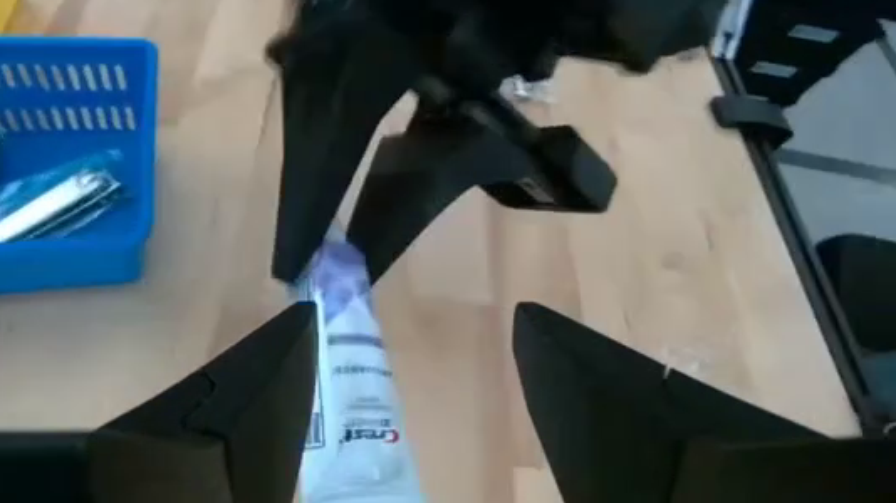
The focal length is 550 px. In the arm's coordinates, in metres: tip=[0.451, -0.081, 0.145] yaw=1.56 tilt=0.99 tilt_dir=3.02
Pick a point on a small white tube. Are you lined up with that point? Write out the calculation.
Small white tube: pixel (359, 483)
Spot straight below the gripper: (384, 394)
Error right in the picture ~ -0.006 m
Error up in the picture ~ -0.022 m
Picture right, in the arm's axes = (cos(yaw), sin(yaw)) = (cos(1.56), sin(1.56)) = (0.011, 1.000)
Picture up, in the arm's axes = (-sin(yaw), cos(yaw)) = (-1.000, 0.011)
Move = error right * picture right + error up * picture up = -0.006 * (0.011, 1.000) + (-0.022) * (-1.000, 0.011) = (0.022, -0.006) m
Target = tip + move = (0.451, -0.081) + (0.022, -0.006) = (0.473, -0.087) m
Length of the move = sqrt(0.022**2 + (-0.006)**2) = 0.023 m
Lined up (within 0.02 m)? 0.023 >= 0.02, so no
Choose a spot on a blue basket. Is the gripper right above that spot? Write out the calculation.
Blue basket: pixel (61, 91)
Spot straight below the gripper: (384, 394)
Error right in the picture ~ -0.148 m
Error up in the picture ~ 0.164 m
Picture right, in the arm's axes = (cos(yaw), sin(yaw)) = (cos(1.56), sin(1.56)) = (0.011, 1.000)
Picture up, in the arm's axes = (-sin(yaw), cos(yaw)) = (-1.000, 0.011)
Move = error right * picture right + error up * picture up = -0.148 * (0.011, 1.000) + 0.164 * (-1.000, 0.011) = (-0.166, -0.146) m
Target = tip + move = (0.451, -0.081) + (-0.166, -0.146) = (0.285, -0.227) m
Length of the move = sqrt((-0.166)**2 + (-0.146)**2) = 0.221 m
Lined up (within 0.02 m)? 0.221 >= 0.02, so no
